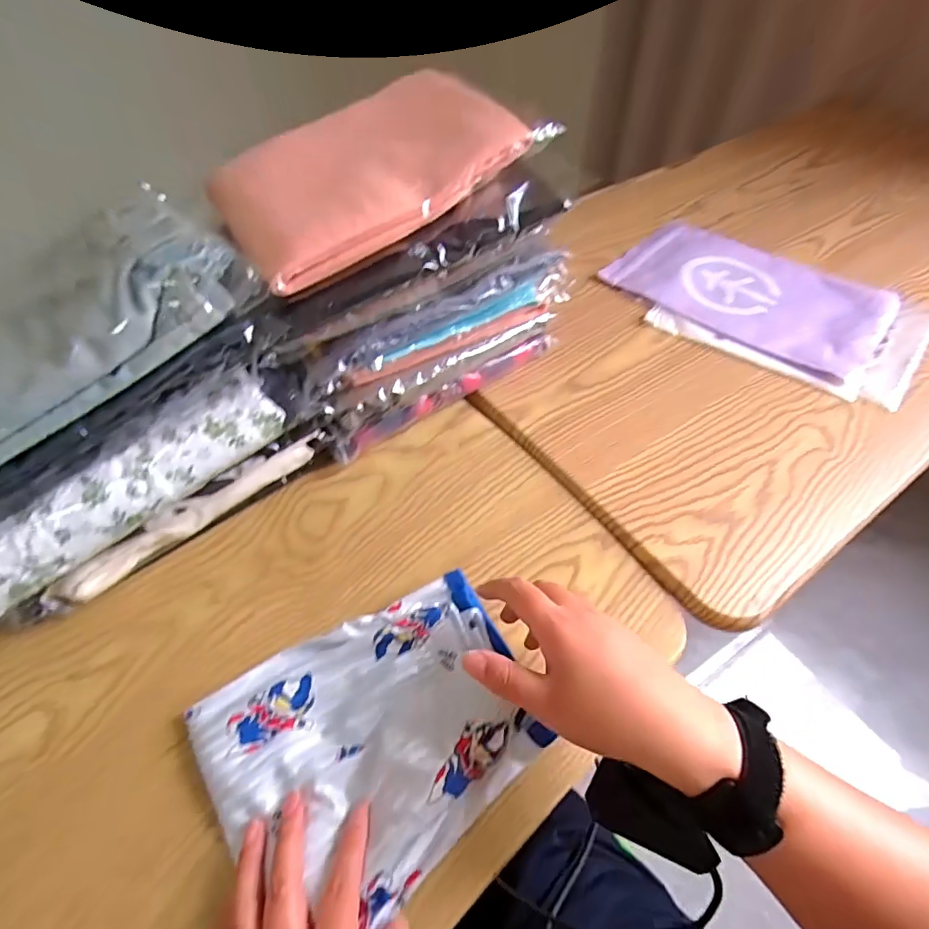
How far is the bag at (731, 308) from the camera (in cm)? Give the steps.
Opposite edges: (609, 264), (876, 351)
True size ≈ 35.9 cm
Size in pixels = sqrt((876 - 609)^2 + (351 - 264)^2) = 281 px
Focal length ≈ 500 px
Depth = focal length * true size / size in pixels = 500 * 35.9 / 281 = 63.9 cm
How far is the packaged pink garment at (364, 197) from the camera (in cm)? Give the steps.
Opposite edges: (264, 283), (560, 129)
True size ≈ 26.8 cm
Size in pixels = sqrt((560 - 264)^2 + (283 - 129)^2) = 334 px
Depth = focal length * true size / size in pixels = 500 * 26.8 / 334 = 40.1 cm
